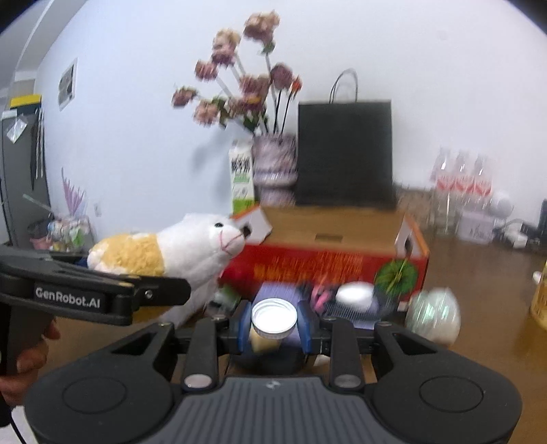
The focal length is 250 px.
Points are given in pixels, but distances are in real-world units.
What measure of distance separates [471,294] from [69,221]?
211.6cm

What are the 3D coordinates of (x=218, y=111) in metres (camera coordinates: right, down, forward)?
(-0.154, -0.378, 0.627)

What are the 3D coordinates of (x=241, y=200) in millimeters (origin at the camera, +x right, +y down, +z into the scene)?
(-103, -146, 786)

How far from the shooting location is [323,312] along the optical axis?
256 millimetres

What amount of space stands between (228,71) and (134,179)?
28.28 inches

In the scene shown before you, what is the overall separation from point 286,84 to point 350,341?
0.627m

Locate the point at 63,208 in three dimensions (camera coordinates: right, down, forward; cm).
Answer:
(-181.9, -33.5, 162.2)

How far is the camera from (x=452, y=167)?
0.547 metres

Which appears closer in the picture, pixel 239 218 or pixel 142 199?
pixel 239 218

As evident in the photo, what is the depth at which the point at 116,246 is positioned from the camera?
0.157 meters

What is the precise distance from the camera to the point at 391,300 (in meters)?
0.267

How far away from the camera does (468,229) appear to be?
1.638 ft

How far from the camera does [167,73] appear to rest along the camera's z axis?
32.75 inches

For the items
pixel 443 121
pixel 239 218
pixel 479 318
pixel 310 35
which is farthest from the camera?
pixel 310 35

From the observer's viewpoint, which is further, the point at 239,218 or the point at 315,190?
the point at 315,190

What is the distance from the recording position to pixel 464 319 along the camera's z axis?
0.255 meters

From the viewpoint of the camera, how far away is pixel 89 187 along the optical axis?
1342mm

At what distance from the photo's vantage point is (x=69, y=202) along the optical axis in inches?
60.97

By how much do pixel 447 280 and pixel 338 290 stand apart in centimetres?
22.3

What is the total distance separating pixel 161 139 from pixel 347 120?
798mm

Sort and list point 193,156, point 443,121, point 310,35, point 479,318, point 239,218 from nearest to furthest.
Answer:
1. point 479,318
2. point 239,218
3. point 443,121
4. point 310,35
5. point 193,156

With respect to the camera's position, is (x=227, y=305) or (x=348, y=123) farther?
(x=348, y=123)

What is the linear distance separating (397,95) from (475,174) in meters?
0.314
